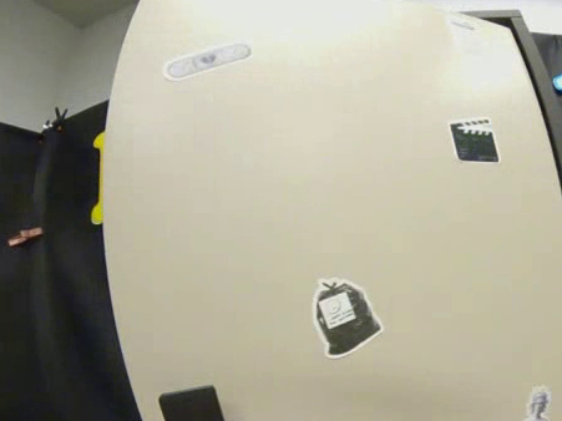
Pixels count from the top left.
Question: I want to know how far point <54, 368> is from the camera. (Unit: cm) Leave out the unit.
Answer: 83.7

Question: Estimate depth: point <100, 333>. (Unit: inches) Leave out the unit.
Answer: 34.6

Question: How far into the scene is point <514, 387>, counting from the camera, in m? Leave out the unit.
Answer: 0.253

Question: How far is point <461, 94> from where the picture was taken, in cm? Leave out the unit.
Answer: 31.5

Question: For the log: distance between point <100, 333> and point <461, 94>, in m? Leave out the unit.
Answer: 0.916

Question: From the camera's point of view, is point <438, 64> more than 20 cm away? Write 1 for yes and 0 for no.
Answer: 1

